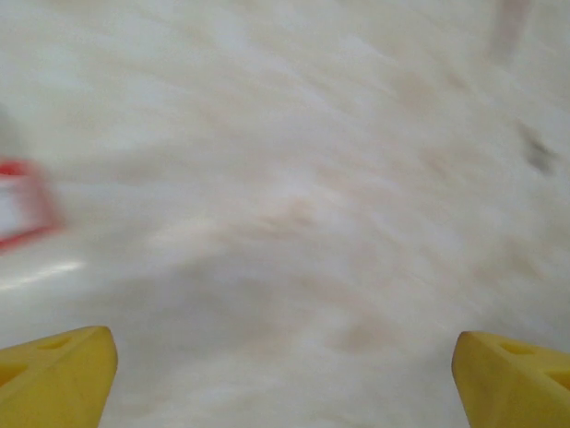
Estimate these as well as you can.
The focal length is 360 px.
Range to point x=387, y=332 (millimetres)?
309 millimetres

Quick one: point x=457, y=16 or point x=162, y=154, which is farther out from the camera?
Point x=457, y=16

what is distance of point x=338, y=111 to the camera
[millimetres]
295 millimetres

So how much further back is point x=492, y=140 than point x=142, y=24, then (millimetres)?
122 millimetres

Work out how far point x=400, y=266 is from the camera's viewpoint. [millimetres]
315 millimetres

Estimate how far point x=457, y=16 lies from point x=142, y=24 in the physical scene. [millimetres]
290 millimetres

